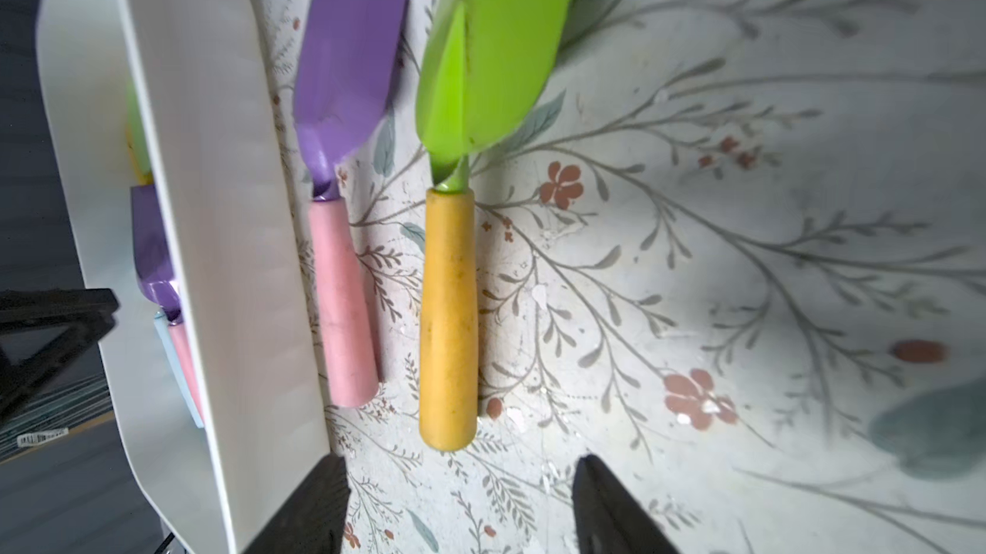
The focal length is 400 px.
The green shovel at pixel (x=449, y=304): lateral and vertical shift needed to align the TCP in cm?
0.6 cm to the left / 0.8 cm up
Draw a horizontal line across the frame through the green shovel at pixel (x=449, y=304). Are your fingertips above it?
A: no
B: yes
A: no
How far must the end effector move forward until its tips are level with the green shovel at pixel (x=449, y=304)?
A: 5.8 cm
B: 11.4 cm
A: 5.8 cm
